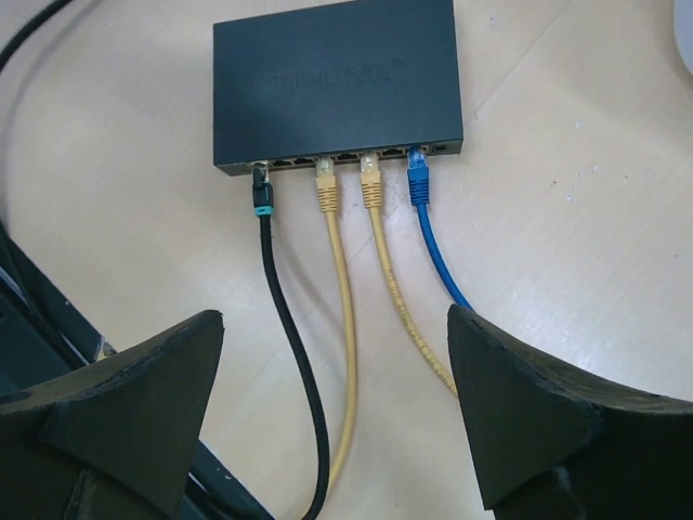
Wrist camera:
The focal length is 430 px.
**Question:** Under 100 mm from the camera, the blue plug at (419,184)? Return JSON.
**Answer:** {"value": false}

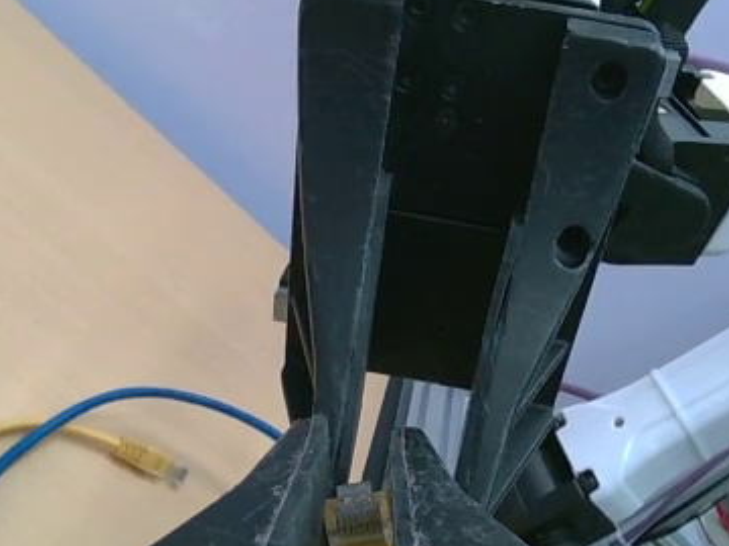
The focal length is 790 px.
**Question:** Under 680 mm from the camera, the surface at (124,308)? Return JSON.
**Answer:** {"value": true}

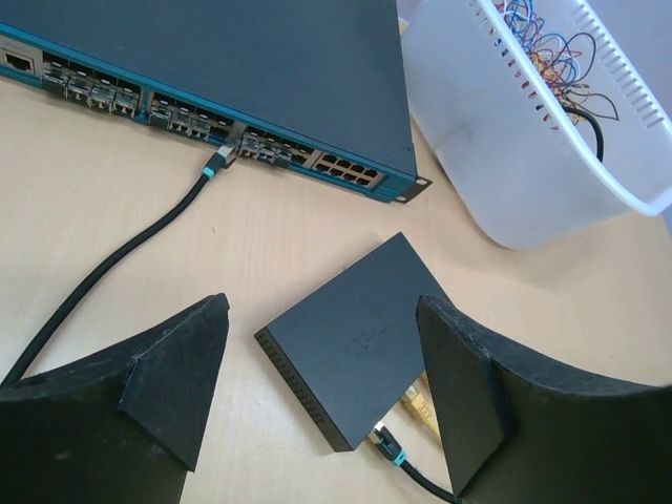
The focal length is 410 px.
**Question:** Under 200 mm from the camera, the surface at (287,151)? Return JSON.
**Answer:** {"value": false}

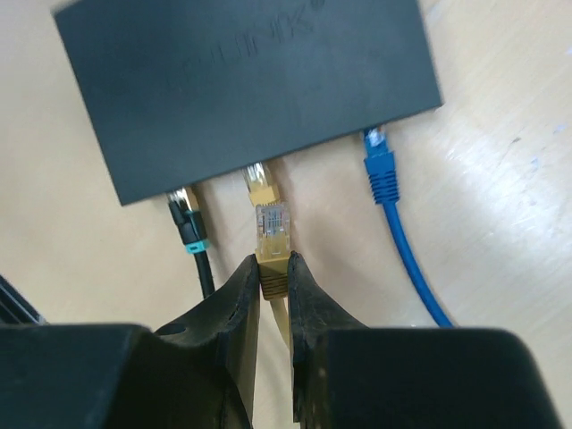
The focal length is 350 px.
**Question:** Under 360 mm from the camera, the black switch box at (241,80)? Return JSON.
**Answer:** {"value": true}

